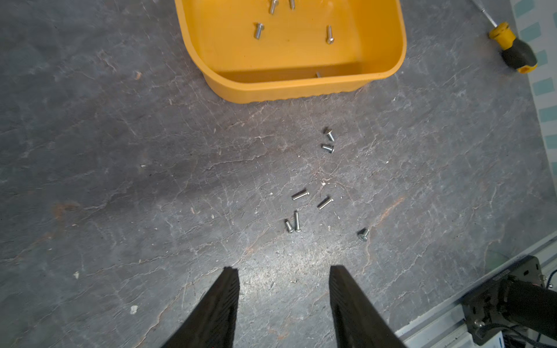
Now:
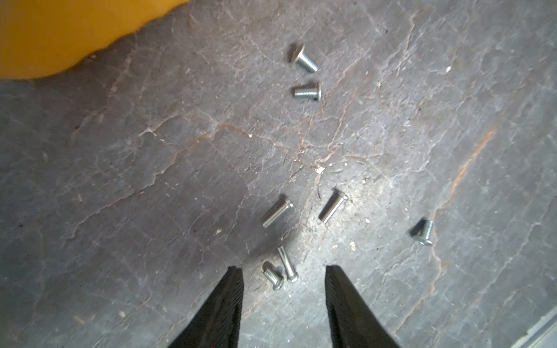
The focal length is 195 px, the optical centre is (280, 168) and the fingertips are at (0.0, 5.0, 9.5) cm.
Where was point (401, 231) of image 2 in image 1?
[353, 230]
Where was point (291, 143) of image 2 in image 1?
[315, 166]
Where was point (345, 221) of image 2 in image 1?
[328, 214]
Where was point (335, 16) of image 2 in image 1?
[345, 123]
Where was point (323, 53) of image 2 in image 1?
[337, 135]
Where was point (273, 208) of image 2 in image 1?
[298, 193]
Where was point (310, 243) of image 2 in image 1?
[309, 217]
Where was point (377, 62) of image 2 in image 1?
[358, 147]
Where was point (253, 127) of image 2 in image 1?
[301, 153]
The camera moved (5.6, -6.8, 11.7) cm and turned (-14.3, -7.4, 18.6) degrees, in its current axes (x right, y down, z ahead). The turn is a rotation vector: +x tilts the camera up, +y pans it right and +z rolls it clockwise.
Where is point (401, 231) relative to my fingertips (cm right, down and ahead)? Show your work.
In image 1: (353, 230)
Lens distortion: small
Corrected for the turn = (353, 230) rotated by (14.3, 7.4, -18.6) degrees = (389, 151)
Disparity in y = 151 − 231 = -80 px
Pixels from centre = 151 − 168 = -17 px
Depth = (focal length × move down − pixels from centre × move ahead) ÷ disparity = (195 × (-6.8) − (-17) × 11.7) ÷ (-80) = (-1326 − (-198.9)) ÷ (-80) = -1127.1 ÷ (-80) = 14.1 cm
Right of the camera ≈ 8.8 cm
Down from the camera ≈ 4.3 cm
Offset = (right, down, depth) − fingertips = (8.8, 4.3, 14.1) − (0.0, 5.0, 9.5) = (8.8, -0.7, 4.6) cm
Would closing now pinch that exact spot? no
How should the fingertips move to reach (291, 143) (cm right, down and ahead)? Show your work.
In image 1: (315, 166)
Lens distortion: small
Corrected for the turn = (315, 166) rotated by (14.3, 7.4, -18.6) degrees = (333, 100)
Disparity in y = 100 − 143 = -43 px
Pixels from centre = 100 − 168 = -68 px
Depth = (focal length × move down − pixels from centre × move ahead) ÷ disparity = (195 × (-6.8) − (-68) × 11.7) ÷ (-43) = (-1326 − (-795.6)) ÷ (-43) = -530.4 ÷ (-43) = 12.3 cm
Right of the camera = (x − centre x) × depth ÷ focal length = (291 − 280) × 12.3 ÷ 195 = 0.7 cm
Down from the camera = (y − centre y) × depth ÷ focal length = (143 − 168) × 12.3 ÷ 195 = -1.6 cm
Offset = (right, down, depth) − fingertips = (0.7, -1.6, 12.3) − (0.0, 5.0, 9.5) = (0.7, -6.6, 2.8) cm
Would closing now pinch that exact spot? no
